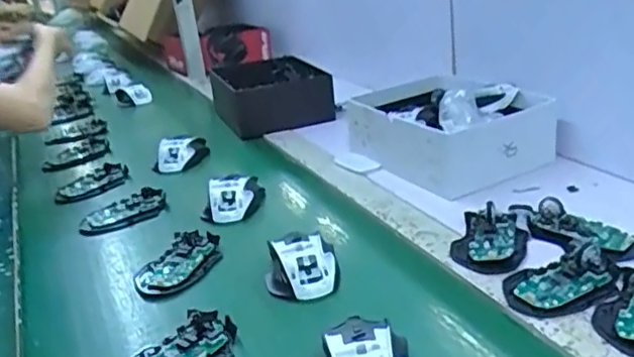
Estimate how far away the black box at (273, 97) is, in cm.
121.5
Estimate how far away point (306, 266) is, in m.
0.617
